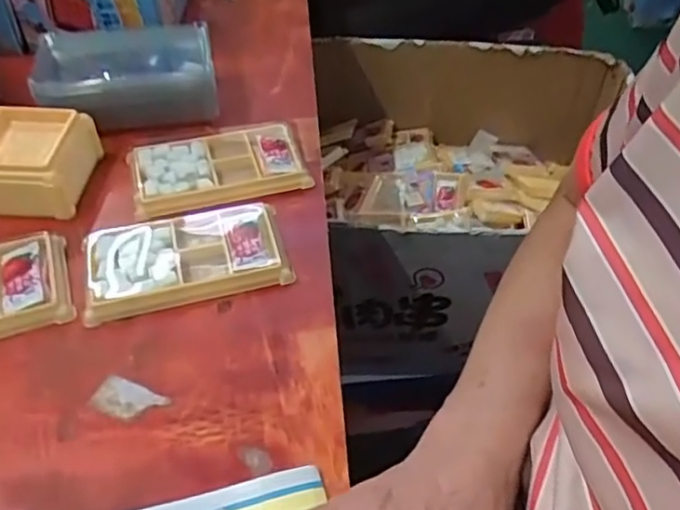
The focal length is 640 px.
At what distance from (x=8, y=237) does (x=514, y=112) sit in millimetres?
732

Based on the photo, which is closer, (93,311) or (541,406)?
(541,406)

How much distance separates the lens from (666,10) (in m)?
1.963

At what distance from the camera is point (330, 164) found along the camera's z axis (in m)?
0.920

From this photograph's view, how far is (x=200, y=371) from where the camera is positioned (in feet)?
1.372

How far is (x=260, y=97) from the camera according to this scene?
62.7 centimetres

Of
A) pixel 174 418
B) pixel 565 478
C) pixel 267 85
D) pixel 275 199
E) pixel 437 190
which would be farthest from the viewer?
pixel 437 190

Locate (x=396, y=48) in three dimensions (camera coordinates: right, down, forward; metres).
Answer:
(0.083, -0.299, 0.913)

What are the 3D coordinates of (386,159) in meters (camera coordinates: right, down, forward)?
(0.069, -0.141, 0.939)

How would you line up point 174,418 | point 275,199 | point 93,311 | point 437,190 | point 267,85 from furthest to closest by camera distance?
1. point 437,190
2. point 267,85
3. point 275,199
4. point 93,311
5. point 174,418

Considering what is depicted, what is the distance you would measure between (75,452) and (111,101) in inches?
11.49

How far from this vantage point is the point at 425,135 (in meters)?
0.996

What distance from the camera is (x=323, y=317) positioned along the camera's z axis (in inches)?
17.57

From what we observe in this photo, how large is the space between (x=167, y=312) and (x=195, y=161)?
14.7cm

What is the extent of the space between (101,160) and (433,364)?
1.662ft

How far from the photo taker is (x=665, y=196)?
0.239 metres

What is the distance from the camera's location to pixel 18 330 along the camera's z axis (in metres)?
0.436

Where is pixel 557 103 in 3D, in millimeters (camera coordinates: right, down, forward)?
(336, -234, 953)

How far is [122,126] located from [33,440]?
280 millimetres

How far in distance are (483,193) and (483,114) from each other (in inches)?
7.83

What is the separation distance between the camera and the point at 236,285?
459 millimetres

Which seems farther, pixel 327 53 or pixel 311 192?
pixel 327 53

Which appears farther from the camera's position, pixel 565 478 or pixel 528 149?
pixel 528 149
